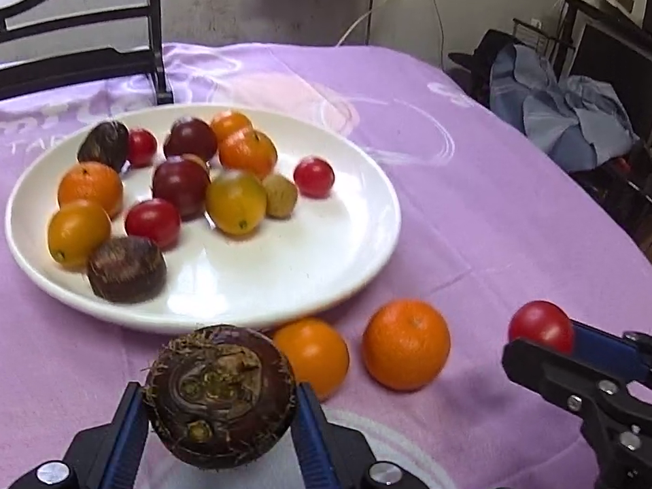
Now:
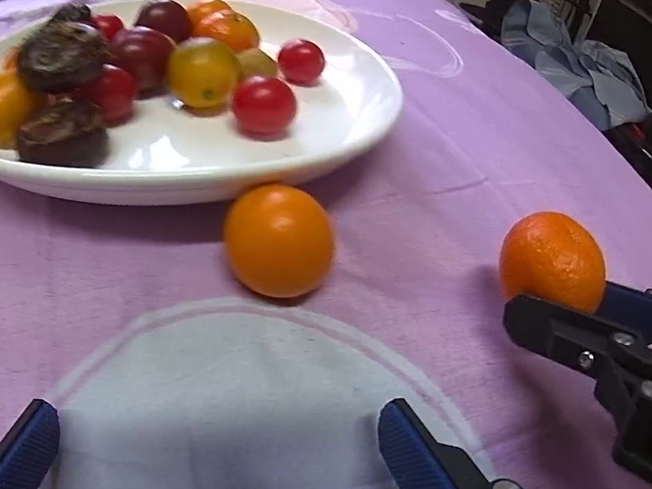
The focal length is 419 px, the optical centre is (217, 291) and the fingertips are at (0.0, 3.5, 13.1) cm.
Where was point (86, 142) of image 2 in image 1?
[151, 278]
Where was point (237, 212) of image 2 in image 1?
[277, 342]
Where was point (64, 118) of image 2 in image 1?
[130, 256]
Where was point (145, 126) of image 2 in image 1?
[190, 250]
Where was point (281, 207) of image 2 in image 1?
[311, 339]
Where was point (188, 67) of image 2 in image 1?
[225, 201]
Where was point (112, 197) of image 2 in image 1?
[177, 329]
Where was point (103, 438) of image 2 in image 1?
out of view
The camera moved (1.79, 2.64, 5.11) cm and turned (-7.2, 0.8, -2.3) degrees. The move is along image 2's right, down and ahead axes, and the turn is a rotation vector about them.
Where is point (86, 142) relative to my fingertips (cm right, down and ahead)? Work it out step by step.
Match in image 1: (151, 278)
Lens distortion: too large to triangulate
Depth by eye: about 16.0 cm
Right of the camera: about -5.5 cm
Down from the camera: about -6.2 cm
Offset = (right, down, depth) - fingertips = (-5.5, -6.2, 16.0) - (0.0, 3.5, 13.1) = (-5.5, -9.7, 2.9) cm
If I closed now, would that point be between the fingertips? no
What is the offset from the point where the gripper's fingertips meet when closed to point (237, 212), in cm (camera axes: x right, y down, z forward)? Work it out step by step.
Match in image 1: (277, 342)
Lens distortion: small
Corrected for the turn = (277, 342) rotated by (7.2, -0.8, 2.3) degrees = (270, 291)
Disparity in y = 291 - 212 = 79 px
Pixels from centre = 291 - 291 = 0 px
Depth = (focal length * move down - pixels from centre * move ahead) / disparity = (419 * 2.64 - 0 * 5.11) / 79 = (1106.16 - 0) / 79 = 1106.16 / 79 = 14.0 cm
Right of the camera = (x - centre x) * depth / focal length = (237 - 217) * 14.0 / 419 = 0.7 cm
Down from the camera = (y - centre y) * depth / focal length = (212 - 291) * 14.0 / 419 = -2.6 cm
Offset = (right, down, depth) - fingertips = (0.7, -2.6, 14.0) - (0.0, 3.5, 13.1) = (0.7, -6.1, 0.9) cm
If I closed now, would that point be between the fingertips? no
